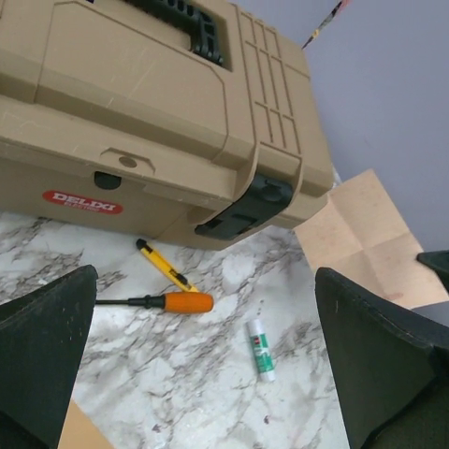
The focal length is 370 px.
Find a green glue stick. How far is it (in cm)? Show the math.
Location: (263, 359)
Endpoints: (252, 320), (269, 381)
Span in pixels = √((269 − 252)² + (381 − 320)²) = 63 px
Physical span ≈ 8.2 cm
Distance from the camera = focal length × physical span ÷ span in pixels = 370 × 8.2 ÷ 63 = 48.2 cm
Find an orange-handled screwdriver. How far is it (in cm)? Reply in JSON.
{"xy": [182, 301], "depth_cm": 44.0}
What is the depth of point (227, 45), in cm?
36.3
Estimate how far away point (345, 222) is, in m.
0.521
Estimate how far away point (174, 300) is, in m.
0.436
